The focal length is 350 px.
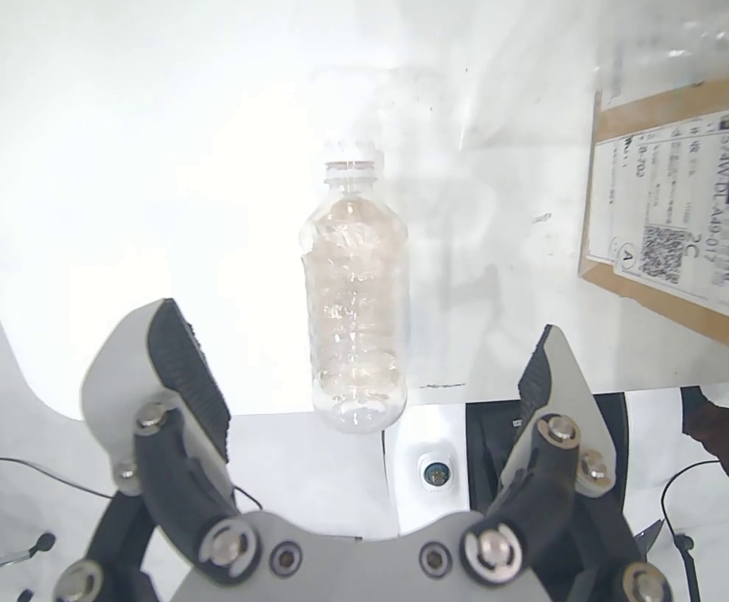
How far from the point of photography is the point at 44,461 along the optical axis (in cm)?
103.7

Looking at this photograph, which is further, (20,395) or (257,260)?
(20,395)

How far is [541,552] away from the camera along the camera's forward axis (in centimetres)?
6.2

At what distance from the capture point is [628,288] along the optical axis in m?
0.204

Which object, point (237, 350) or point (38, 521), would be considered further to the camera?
point (38, 521)

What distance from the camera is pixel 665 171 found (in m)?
0.169

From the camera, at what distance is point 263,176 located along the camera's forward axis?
23.9 centimetres

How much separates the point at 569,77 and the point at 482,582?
273 mm

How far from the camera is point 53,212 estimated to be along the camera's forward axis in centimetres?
24.7

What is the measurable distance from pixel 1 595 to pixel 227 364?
2.035 metres

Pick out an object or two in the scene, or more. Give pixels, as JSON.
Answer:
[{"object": "clear bottle", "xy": [354, 294]}]

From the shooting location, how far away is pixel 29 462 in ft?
3.412

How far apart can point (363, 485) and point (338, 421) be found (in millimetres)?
990

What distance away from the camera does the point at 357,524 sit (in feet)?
3.681

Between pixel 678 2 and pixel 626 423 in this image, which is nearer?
pixel 678 2

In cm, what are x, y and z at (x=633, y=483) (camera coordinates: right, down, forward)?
(53.1, 36.0, 65.4)

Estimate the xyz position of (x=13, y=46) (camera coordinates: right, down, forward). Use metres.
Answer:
(-0.232, -0.169, 0.212)

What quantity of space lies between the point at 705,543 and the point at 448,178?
184.1 centimetres
